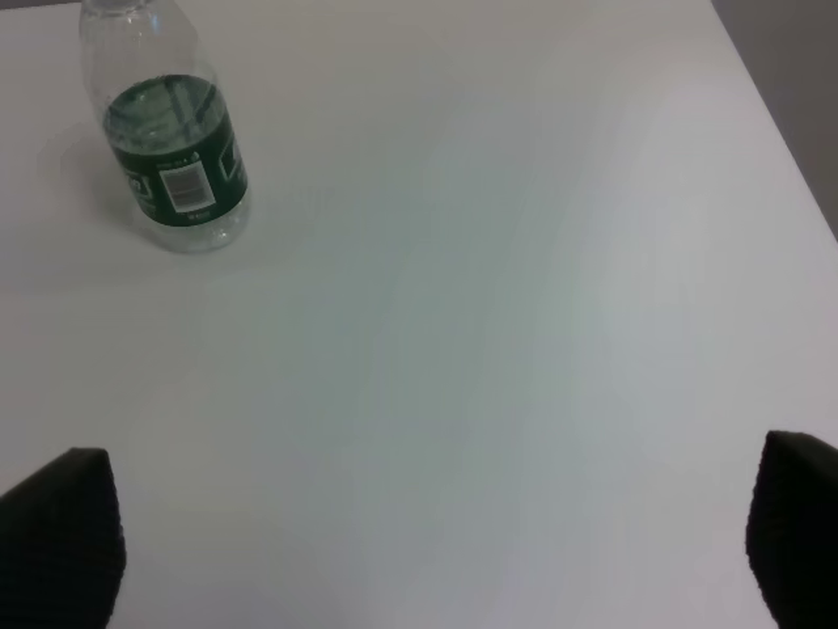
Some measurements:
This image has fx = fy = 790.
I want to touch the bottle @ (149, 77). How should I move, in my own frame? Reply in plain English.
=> The hand-frame displacement from the fingertips to the bottle @ (149, 77) is 4.8 in to the left, 1.5 in up and 10.7 in forward.
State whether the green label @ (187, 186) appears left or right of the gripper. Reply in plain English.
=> With respect to the fingers, the green label @ (187, 186) is located on the left.
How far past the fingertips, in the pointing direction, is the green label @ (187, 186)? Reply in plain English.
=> Projected onto the approach axis, the distance from the fingertips to the green label @ (187, 186) comes to 11.4 in.
